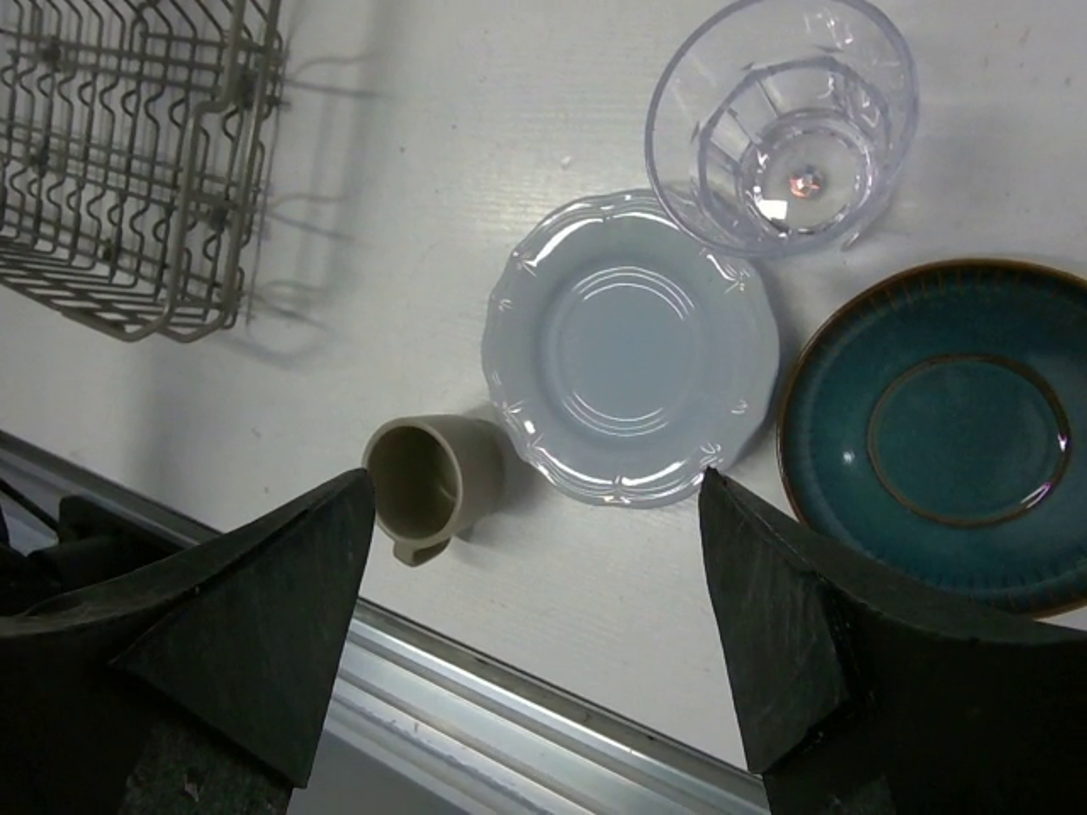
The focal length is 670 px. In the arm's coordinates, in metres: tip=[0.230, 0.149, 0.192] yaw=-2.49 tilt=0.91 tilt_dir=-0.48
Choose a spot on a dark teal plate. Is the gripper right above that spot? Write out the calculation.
Dark teal plate: pixel (934, 428)
Spot straight below the gripper: (733, 418)
Error right in the picture: about 0.079 m
Error up in the picture: about -0.001 m
Picture right, in the arm's axes = (cos(yaw), sin(yaw)) = (cos(-2.49), sin(-2.49)) = (-0.795, -0.606)
Picture up, in the arm's axes = (-sin(yaw), cos(yaw)) = (0.606, -0.795)
Move = error right * picture right + error up * picture up = 0.079 * (-0.795, -0.606) + (-0.001) * (0.606, -0.795) = (-0.063, -0.047) m
New position = tip + move = (0.230, 0.149) + (-0.063, -0.047) = (0.167, 0.102) m
Distance to move = sqrt((-0.063)^2 + (-0.047)^2) = 0.079 m
Lined up (within 0.02 m)? 0.079 >= 0.02, so no
